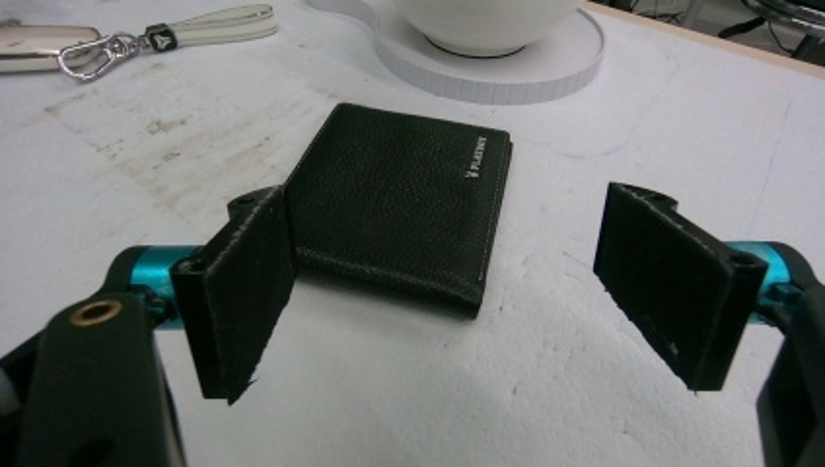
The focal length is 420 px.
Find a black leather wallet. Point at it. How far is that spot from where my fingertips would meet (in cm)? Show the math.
Where the fingertips would meet: pixel (445, 257), depth ≈ 11.2 cm
Black leather wallet: pixel (395, 179), depth ≈ 19.3 cm
Forward = object depth - fingertip depth = 19.3 - 11.2 = 8.1 cm
Right of the fingertips ≈ -1.6 cm
Down from the fingertips ≈ -3.1 cm
Straight-line distance = √(forward² + right² + down²) = √(8.1² + (-1.6)² + (-3.1)²) = 8.8 cm
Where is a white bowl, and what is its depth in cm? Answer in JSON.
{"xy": [479, 28], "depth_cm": 24.1}
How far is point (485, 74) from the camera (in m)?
0.262
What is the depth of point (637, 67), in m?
0.300
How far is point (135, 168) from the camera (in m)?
0.219
